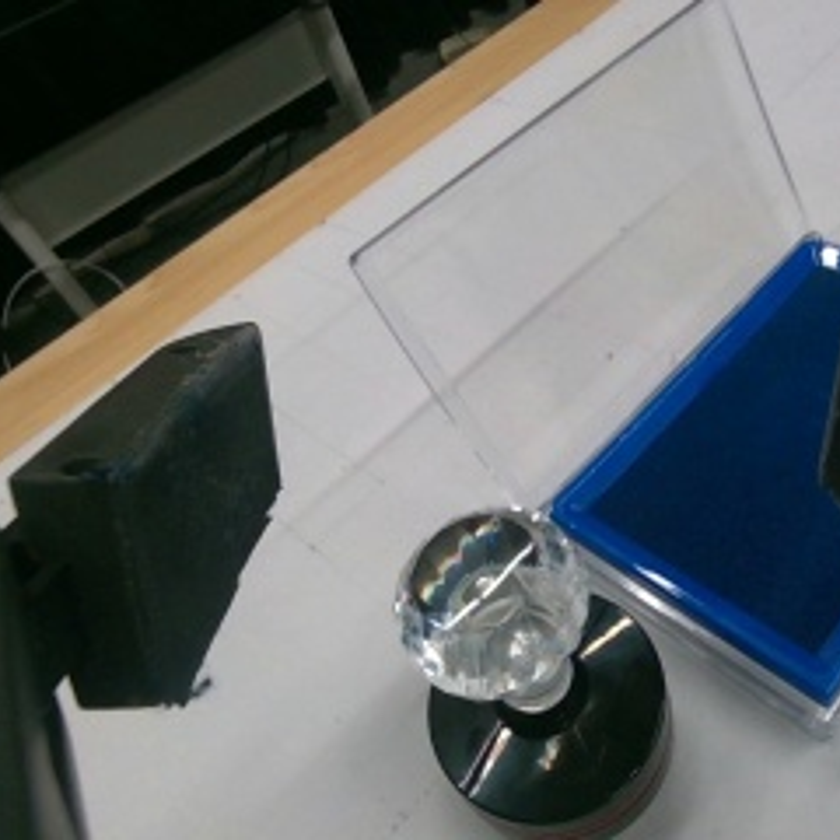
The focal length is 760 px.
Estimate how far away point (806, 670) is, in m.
0.161
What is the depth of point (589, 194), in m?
0.209
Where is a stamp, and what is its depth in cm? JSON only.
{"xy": [498, 607], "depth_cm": 12.7}
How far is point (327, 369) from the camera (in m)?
0.293
